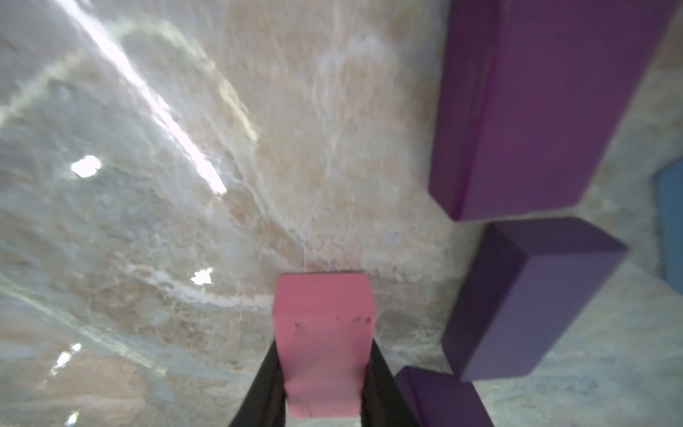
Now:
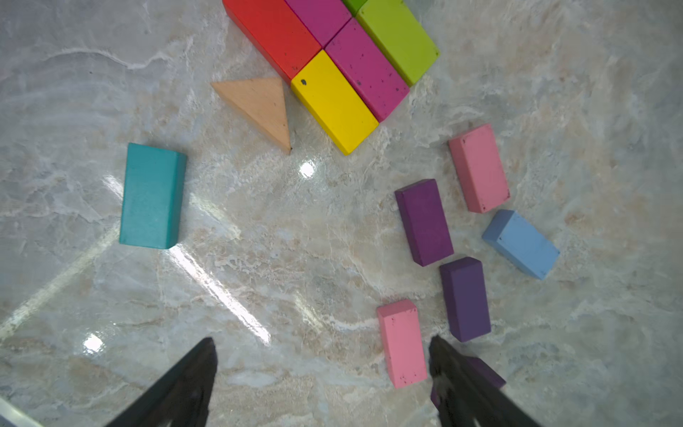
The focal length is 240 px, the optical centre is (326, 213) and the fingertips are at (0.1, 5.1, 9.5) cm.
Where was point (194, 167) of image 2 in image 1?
out of view
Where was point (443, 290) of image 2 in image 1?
[466, 275]
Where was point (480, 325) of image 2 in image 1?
[520, 357]
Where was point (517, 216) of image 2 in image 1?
out of view
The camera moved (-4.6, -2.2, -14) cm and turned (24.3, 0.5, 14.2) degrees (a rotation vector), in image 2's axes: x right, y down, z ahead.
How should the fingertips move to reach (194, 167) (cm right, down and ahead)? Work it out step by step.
Same point in image 1: out of view, so can't triangulate
Depth by eye ≈ 16.9 cm
Right of the camera ≈ -9.3 cm
Down from the camera ≈ -3.0 cm
Offset = (right, down, depth) - fingertips = (-9.3, -3.0, 16.9) - (0.1, 5.1, 9.5) = (-9.4, -8.1, 7.4) cm
Between the fingers? no
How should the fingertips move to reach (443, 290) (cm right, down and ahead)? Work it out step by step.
Same point in image 1: (466, 275)
Lens distortion: small
Corrected for the turn = (466, 275) rotated by (-24.3, -0.5, -14.2) degrees = (517, 355)
Disparity in x = 517 - 443 = 74 px
Pixels from centre = 517 - 326 = 191 px
Depth = (focal length · move right - pixels from centre · move ahead) / disparity = (240 · (-4.6) - 191 · (-14)) / 74 = (-1104 - (-2674)) / 74 = 1570 / 74 = 21.2 cm
Right of the camera ≈ 10.4 cm
Down from the camera ≈ 6.4 cm
Offset = (right, down, depth) - fingertips = (10.4, 6.4, 21.2) - (0.1, 5.1, 9.5) = (10.3, 1.3, 11.7) cm
Between the fingers? no
